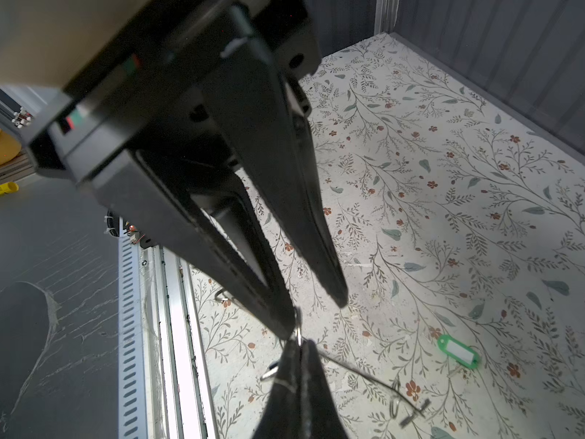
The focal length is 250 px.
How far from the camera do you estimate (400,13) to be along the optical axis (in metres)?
0.705

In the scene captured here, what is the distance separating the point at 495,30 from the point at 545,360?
1.912 feet

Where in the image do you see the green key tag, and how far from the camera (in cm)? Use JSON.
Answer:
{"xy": [459, 351], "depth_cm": 31.7}

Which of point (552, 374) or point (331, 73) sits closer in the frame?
point (552, 374)

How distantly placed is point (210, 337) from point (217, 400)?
0.078 metres

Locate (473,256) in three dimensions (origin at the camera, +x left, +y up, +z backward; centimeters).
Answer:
(-28.3, -5.3, -37.3)

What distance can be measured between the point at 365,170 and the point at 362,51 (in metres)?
0.424

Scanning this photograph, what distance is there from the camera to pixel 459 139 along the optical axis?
48.6 centimetres

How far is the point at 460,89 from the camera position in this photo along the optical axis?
55.4cm

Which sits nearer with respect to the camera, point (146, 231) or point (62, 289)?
point (146, 231)

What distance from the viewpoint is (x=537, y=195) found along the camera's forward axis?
0.400 meters

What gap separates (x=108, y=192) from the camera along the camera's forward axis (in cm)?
7.8

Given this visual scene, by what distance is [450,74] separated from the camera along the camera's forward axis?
58.6cm

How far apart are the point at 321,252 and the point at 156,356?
1.379 feet

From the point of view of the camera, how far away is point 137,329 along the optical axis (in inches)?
16.40

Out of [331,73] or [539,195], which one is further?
[331,73]

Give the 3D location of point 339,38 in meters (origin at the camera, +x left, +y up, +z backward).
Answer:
(-0.147, 0.528, -0.749)

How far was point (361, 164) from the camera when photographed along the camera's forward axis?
50.2 cm
